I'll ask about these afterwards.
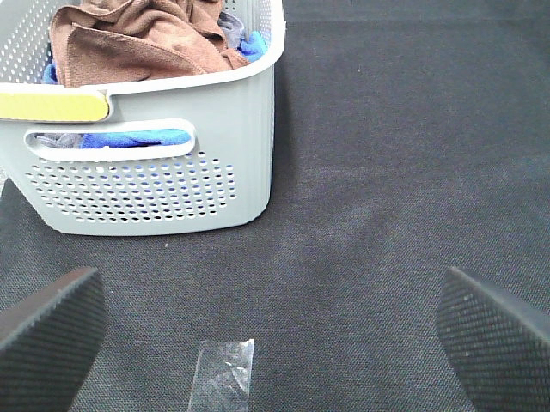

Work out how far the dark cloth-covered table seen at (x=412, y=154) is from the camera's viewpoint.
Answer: 49.1 cm.
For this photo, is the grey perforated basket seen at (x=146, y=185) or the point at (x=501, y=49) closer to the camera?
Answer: The grey perforated basket seen at (x=146, y=185).
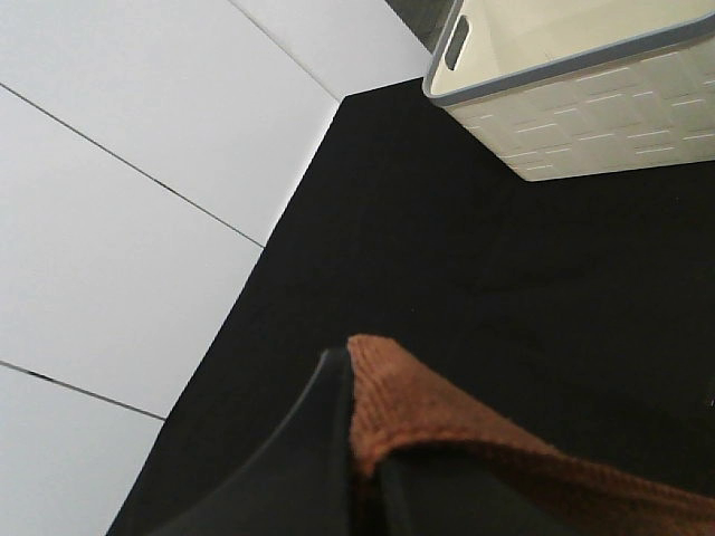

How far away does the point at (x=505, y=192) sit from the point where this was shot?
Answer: 77.8 cm.
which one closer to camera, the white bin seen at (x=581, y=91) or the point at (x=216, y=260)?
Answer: The white bin seen at (x=581, y=91).
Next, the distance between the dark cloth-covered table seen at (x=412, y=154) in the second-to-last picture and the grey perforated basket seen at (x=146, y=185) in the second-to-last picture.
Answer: 30.1 cm.
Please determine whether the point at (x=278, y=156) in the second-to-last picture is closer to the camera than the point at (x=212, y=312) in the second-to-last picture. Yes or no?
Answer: No.
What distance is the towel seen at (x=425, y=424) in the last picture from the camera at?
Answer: 8.5 cm.
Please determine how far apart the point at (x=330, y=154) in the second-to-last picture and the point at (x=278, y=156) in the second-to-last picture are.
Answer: 6.1 cm.
